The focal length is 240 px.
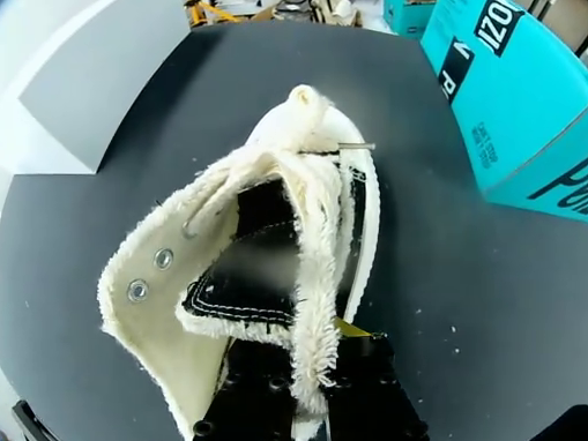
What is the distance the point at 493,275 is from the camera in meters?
0.159

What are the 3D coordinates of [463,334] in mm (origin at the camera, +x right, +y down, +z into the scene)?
(134, 91, 145)

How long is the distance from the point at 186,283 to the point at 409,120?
0.240m

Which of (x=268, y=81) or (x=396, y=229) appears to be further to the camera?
(x=268, y=81)

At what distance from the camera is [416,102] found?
0.739 ft

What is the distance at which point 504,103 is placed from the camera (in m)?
0.132

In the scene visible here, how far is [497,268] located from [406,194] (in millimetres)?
114

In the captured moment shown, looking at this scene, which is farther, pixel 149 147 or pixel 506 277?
pixel 149 147

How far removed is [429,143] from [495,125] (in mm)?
72

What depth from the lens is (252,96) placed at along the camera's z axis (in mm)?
229

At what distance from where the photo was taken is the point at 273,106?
0.222 meters

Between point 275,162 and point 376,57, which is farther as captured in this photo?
point 376,57

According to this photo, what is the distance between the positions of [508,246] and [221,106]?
0.321 metres

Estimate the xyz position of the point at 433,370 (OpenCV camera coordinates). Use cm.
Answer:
(10.4, 11.4, 13.7)

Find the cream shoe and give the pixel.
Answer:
[278, 252]

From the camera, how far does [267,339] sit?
8.0 cm

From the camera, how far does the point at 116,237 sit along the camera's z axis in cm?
18.1

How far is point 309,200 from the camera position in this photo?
94mm
